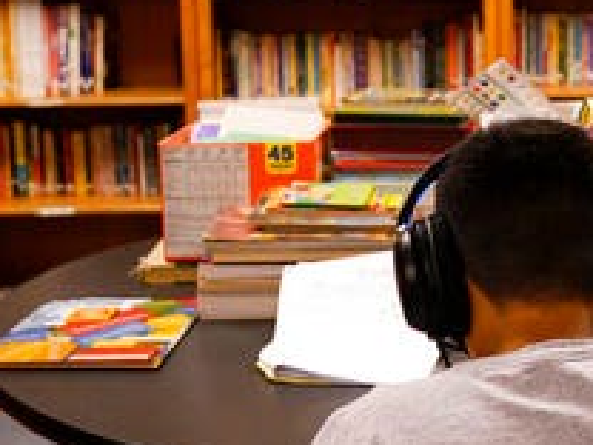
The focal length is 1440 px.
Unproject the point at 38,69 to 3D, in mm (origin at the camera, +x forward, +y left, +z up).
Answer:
(4085, 694, 416)

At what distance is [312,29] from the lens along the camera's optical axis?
13.9 feet

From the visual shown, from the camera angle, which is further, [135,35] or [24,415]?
[135,35]

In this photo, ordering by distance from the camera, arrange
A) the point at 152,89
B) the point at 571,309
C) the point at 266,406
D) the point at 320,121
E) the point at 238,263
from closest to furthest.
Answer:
the point at 571,309, the point at 266,406, the point at 238,263, the point at 320,121, the point at 152,89

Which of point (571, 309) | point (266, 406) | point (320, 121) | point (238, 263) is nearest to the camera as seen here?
point (571, 309)

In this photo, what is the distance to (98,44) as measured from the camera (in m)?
4.09

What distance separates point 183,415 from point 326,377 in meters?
0.19

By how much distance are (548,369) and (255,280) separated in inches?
39.8

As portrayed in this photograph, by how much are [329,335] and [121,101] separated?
217 centimetres

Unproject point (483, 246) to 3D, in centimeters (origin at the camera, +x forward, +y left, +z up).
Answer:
(128, -17, -2)

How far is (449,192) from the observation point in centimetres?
132

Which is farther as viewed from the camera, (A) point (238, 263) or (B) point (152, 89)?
(B) point (152, 89)

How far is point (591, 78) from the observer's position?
3991 mm

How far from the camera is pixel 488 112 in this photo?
7.25ft

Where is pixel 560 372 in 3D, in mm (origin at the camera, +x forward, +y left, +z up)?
(1180, -218, -125)

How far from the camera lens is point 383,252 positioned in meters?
2.15

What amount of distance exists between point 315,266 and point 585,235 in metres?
0.85

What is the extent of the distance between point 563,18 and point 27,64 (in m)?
1.48

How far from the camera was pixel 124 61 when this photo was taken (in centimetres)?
428

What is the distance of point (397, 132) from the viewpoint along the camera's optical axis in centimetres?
246

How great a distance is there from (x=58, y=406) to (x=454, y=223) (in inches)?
28.5

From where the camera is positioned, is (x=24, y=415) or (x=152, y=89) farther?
(x=152, y=89)

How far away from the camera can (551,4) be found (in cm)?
415
